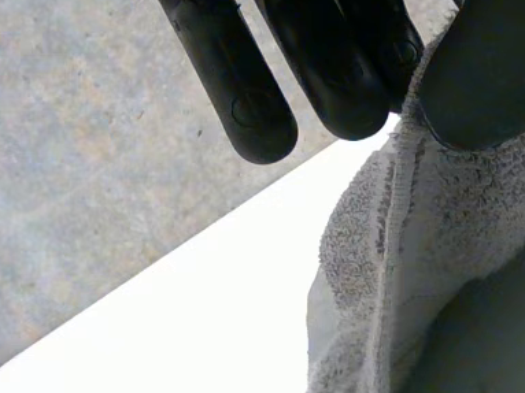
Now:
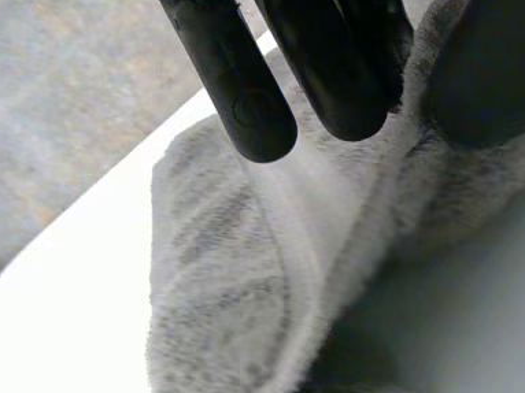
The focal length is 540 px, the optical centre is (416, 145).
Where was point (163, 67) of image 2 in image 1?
[181, 198]
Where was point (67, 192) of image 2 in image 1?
[61, 311]
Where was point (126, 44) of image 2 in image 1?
[151, 173]
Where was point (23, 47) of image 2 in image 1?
[55, 167]
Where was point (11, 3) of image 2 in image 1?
[55, 126]
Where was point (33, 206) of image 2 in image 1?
[24, 322]
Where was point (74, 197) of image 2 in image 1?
[66, 317]
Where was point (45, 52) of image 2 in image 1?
[74, 174]
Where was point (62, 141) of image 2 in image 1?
[68, 260]
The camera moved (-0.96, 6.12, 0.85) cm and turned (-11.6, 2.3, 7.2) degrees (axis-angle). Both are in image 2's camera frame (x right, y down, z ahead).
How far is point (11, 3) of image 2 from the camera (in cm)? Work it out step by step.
Match in image 1: (55, 126)
Lens distortion: too large to triangulate
Estimated depth: about 54.3 cm
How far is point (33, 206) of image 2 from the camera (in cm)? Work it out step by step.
Match in image 1: (24, 322)
Lens distortion: too large to triangulate
Estimated depth: about 59.7 cm
